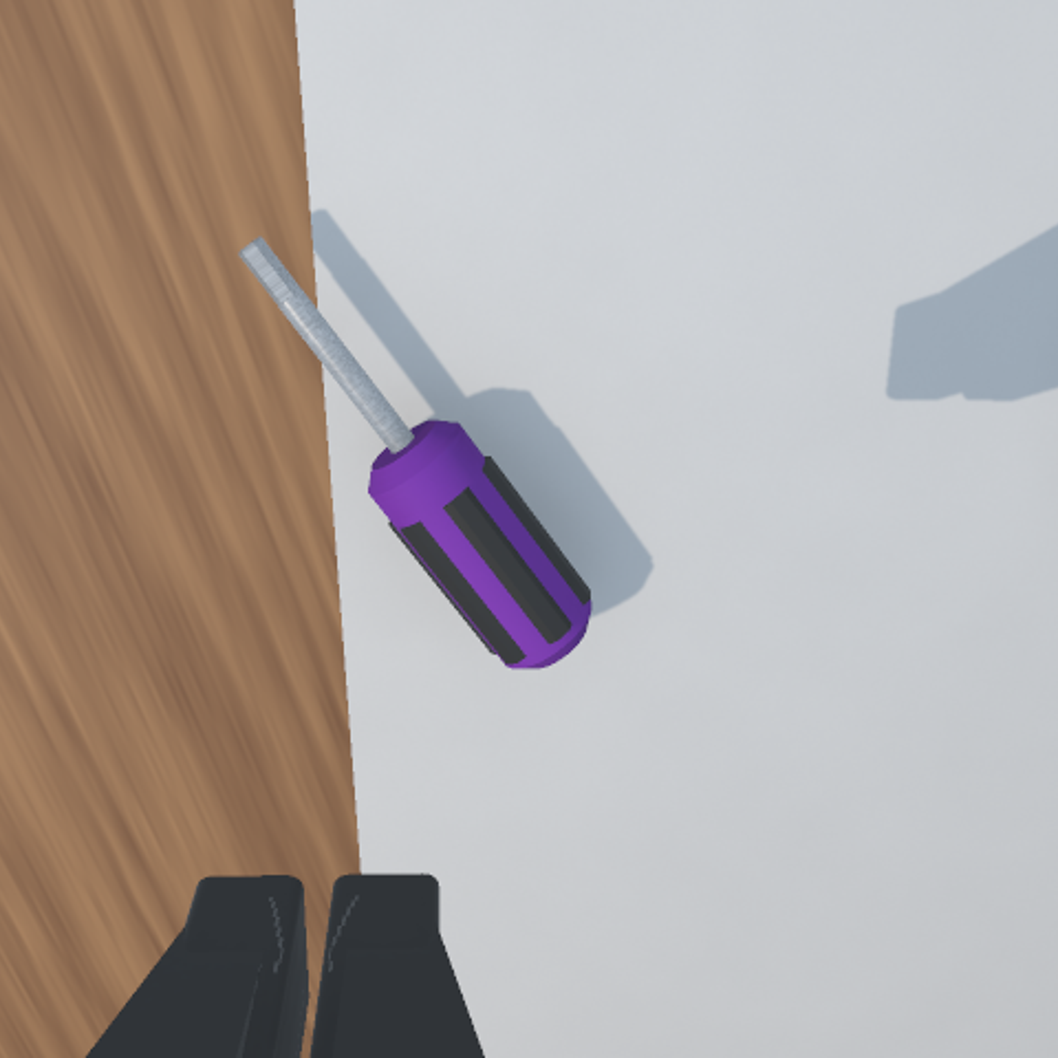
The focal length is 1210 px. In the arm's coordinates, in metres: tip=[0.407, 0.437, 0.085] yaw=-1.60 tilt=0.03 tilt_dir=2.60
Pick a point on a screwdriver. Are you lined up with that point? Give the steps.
Screwdriver: at (452, 508)
Going straight down, the gripper lands at: (389, 515)
Gap right in the image ≈ 0.012 m
Gap up in the image ≈ 0.009 m
Image right, in the arm's axes = (cos(yaw), sin(yaw)) = (cos(-1.60), sin(-1.60)) = (-0.029, -1.000)
Image up, in the arm's axes = (-sin(yaw), cos(yaw)) = (1.000, -0.029)
Move = gap right · image right + gap up · image up = 0.012 · (-0.029, -1.000) + 0.009 · (1.000, -0.029) = (0.009, -0.012) m
Goal = tip + move = (0.407, 0.437) + (0.009, -0.012) = (0.416, 0.425) m
Length of the move = √(0.009² + (-0.012)²) = 0.015 m
Lined up (within 0.02 m)? 0.015 < 0.02, so yes
